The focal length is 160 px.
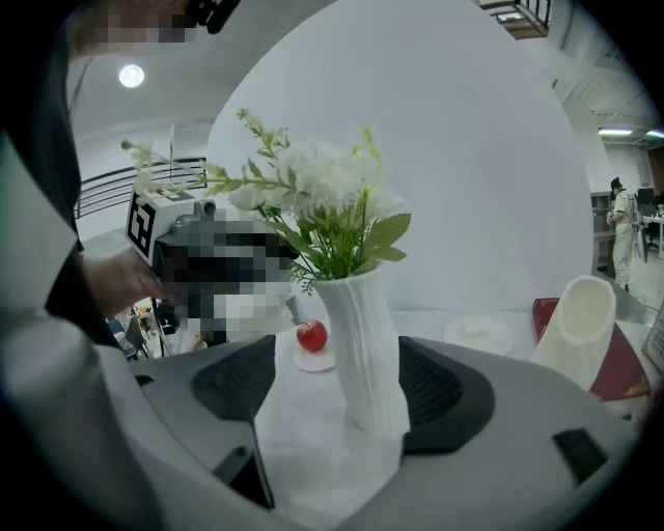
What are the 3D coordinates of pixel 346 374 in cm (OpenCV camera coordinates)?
(1.4, 13.5, 15.8)

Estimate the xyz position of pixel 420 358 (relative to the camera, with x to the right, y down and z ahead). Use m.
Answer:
(0.042, 0.048, 0.063)

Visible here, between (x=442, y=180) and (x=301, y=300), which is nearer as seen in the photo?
(x=442, y=180)

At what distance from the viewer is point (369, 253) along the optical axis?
14.1 centimetres

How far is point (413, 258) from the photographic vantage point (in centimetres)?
43.2

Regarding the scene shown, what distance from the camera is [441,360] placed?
0.052 metres

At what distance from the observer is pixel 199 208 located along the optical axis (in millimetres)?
142

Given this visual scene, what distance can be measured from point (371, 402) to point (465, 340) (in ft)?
0.840

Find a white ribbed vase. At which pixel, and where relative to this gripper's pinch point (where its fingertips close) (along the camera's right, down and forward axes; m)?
(372, 363), offset (0.048, 0.057, 0.039)

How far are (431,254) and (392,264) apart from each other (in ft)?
0.407

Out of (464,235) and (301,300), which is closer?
(464,235)

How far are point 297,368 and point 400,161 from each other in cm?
61.3

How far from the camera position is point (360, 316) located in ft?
0.451

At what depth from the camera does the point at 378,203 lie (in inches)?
4.77

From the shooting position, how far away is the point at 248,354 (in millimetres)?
63

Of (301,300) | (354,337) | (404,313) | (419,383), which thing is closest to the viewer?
(419,383)

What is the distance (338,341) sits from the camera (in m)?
0.155

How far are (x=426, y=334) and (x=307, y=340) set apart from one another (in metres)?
0.300
